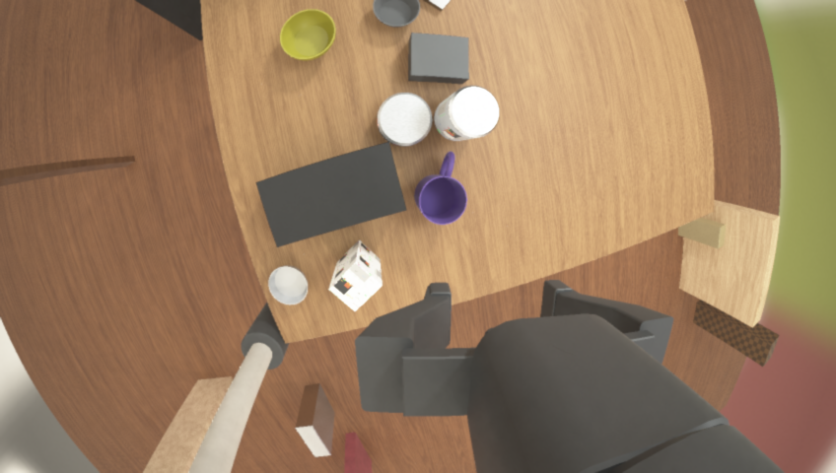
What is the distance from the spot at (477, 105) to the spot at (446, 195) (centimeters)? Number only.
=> 17
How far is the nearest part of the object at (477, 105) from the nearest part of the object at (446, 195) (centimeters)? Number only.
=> 2
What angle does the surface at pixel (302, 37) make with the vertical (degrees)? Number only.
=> 89
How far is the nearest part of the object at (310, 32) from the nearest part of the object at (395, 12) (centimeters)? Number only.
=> 7
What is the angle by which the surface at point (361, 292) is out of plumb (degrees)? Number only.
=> 90
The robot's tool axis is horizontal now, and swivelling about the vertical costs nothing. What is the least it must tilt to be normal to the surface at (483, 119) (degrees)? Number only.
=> 90
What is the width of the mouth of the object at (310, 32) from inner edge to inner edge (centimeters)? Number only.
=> 9
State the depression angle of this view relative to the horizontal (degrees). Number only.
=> 74
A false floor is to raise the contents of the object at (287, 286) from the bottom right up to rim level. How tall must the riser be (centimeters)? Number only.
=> 2
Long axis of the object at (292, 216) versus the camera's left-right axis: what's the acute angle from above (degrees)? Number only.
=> 14
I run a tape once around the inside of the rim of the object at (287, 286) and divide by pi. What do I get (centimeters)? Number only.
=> 7
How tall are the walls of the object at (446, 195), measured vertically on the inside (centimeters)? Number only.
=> 6
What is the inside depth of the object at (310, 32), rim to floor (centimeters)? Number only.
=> 3
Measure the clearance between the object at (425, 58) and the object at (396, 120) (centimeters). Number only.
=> 3
